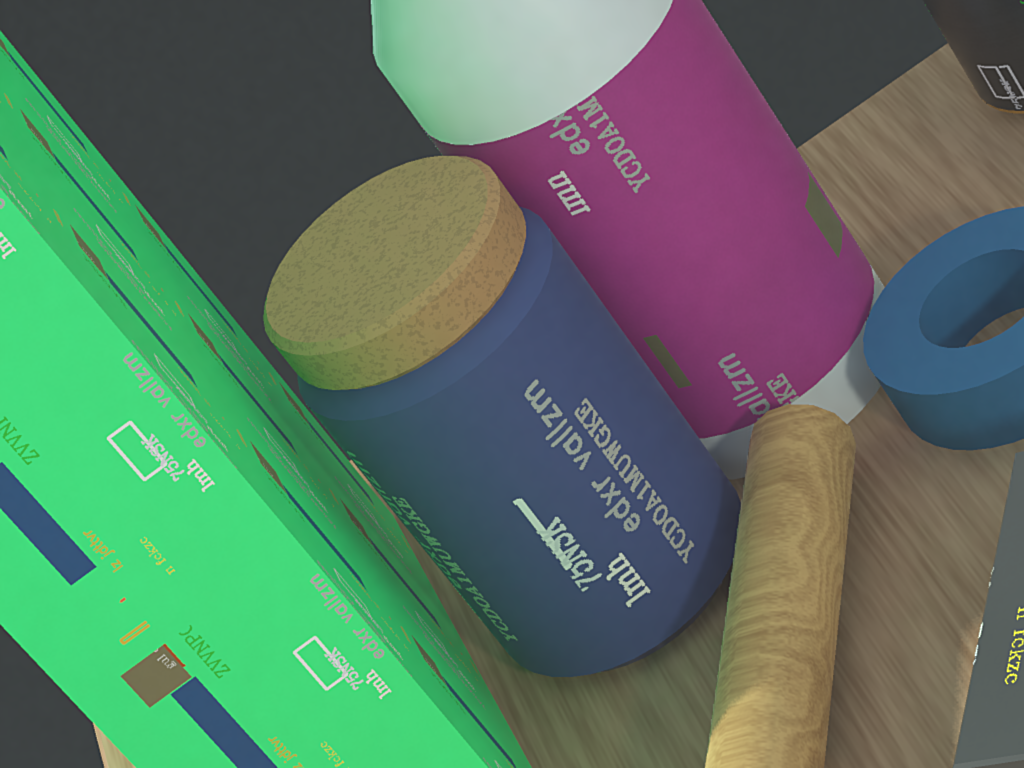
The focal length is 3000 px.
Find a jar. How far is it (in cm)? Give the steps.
Location: (504, 417)
Edges: (336, 202), (680, 632)
Apparent size = √((680 - 336)² + (632 - 202)²) = 551 px
Actual size ≈ 12.7 cm
Depth = focal length × actual size / apparent size = 3000 × 12.7 / 551 = 69.1 cm
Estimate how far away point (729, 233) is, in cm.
68.9
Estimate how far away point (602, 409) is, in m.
0.666
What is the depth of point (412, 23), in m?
0.663
